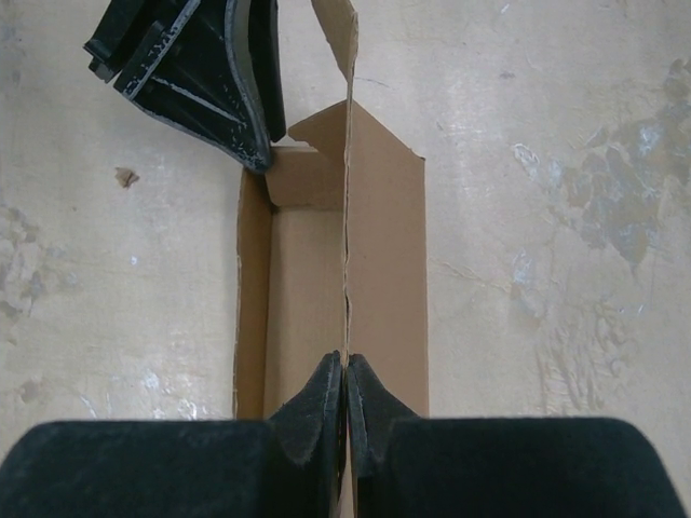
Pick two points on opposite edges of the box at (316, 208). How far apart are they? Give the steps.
Real size ≈ 11.3 cm
Edge pixels: (238, 209), (424, 207)
Apparent size = √((424 − 238)² + (209 − 207)²) = 186 px
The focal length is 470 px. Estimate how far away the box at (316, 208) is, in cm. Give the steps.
Distance = focal length × real size / apparent size = 470 × 11.3 / 186 = 28.6 cm
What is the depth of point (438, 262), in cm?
31.6
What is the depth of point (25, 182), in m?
0.322
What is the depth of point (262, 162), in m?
0.265
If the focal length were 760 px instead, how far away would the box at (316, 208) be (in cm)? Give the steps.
Distance = focal length × real size / apparent size = 760 × 11.3 / 186 = 46.2 cm
